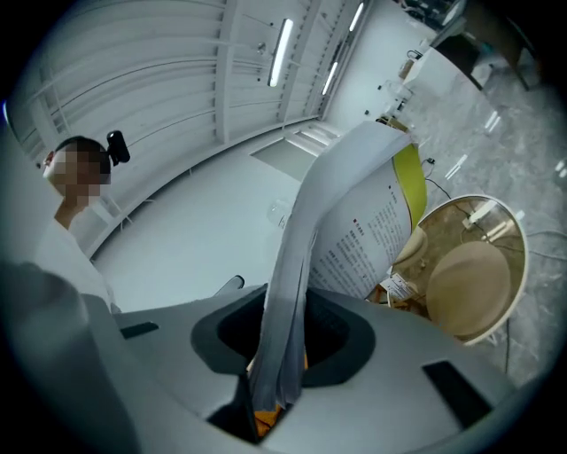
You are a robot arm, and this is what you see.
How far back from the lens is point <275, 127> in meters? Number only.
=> 3.06
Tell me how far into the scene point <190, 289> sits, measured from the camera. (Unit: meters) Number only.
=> 1.02
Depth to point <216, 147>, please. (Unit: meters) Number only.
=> 1.94
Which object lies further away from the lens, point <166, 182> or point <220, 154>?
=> point <220, 154>
